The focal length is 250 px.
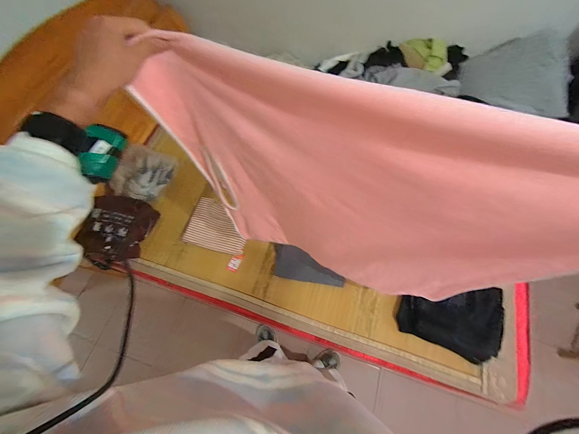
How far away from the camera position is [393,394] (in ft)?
3.93

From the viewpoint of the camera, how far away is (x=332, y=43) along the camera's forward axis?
161.9 cm

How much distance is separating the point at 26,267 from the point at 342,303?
3.166 feet

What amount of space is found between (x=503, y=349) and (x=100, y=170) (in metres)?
1.32

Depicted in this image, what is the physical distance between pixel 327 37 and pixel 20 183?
6.022 feet

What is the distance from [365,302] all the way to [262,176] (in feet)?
2.35

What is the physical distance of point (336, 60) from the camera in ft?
4.44

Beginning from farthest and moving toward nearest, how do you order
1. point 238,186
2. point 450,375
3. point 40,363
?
point 450,375 > point 238,186 > point 40,363

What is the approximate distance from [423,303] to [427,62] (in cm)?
110.5

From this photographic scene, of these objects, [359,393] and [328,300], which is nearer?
[328,300]

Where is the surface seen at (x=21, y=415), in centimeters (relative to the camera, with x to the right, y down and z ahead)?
(-19.8, 14.6, 18.2)

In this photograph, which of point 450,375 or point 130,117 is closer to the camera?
point 450,375

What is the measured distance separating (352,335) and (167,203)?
1047mm

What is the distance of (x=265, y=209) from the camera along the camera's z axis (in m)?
0.79

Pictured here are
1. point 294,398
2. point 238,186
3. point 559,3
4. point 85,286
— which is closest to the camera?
point 294,398

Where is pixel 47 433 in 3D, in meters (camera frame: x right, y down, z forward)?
(-0.192, 0.172, 0.196)

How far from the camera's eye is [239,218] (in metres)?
0.85

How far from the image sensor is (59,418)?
7.06 inches

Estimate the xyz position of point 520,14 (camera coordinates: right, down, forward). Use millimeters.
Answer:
(1104, -967, 1178)

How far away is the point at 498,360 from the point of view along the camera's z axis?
90.3cm

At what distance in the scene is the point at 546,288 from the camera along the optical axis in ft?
5.13

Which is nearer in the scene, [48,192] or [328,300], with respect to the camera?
[48,192]

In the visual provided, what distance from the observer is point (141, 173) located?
121.5cm
